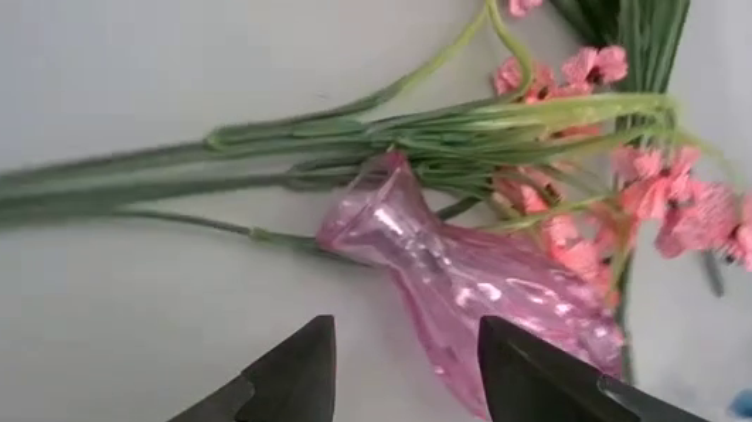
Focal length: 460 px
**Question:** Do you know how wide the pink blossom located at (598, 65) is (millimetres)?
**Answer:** about 15 millimetres

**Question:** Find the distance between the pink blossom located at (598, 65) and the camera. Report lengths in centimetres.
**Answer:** about 20.2 centimetres

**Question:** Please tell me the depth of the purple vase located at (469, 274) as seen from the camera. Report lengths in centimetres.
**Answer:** about 13.3 centimetres

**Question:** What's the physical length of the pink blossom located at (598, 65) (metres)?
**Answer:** about 0.027 metres

